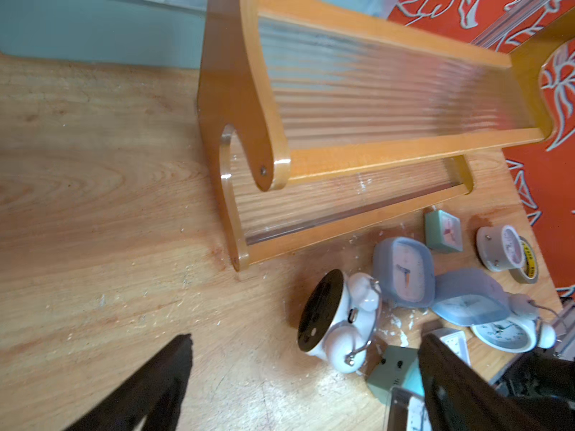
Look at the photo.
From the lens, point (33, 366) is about 8 inches away.
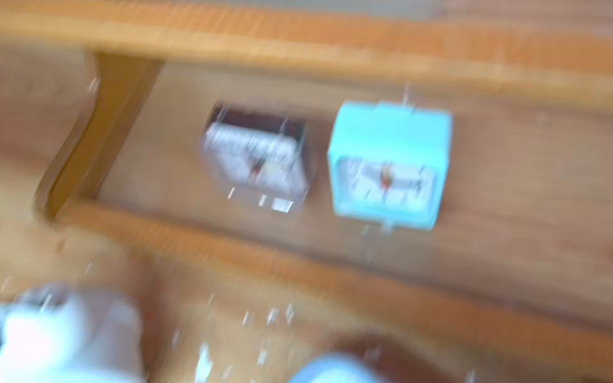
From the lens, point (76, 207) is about 12 inches away.
